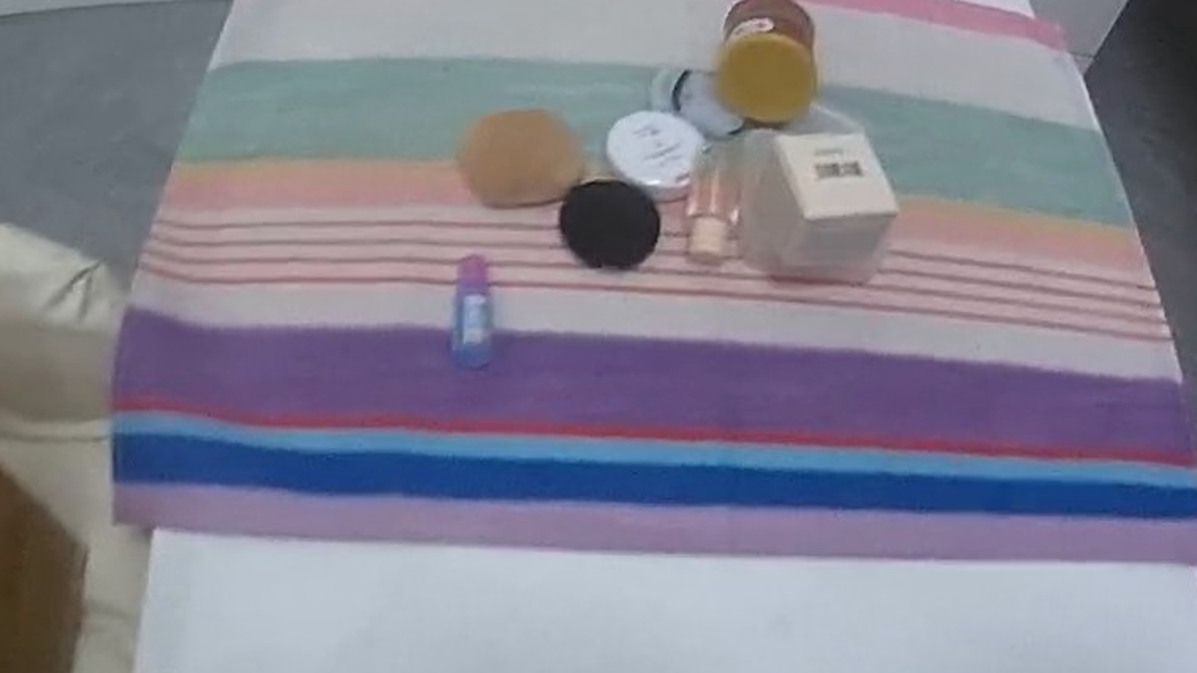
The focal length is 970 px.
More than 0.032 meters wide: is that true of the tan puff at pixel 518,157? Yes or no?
yes
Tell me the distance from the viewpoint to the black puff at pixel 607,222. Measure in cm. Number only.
48.9
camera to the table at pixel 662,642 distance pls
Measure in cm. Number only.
41.7
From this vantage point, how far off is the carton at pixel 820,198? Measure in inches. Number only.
16.5
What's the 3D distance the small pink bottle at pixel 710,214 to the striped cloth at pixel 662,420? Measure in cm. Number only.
11.6
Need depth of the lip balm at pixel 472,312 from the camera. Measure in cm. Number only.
45.9
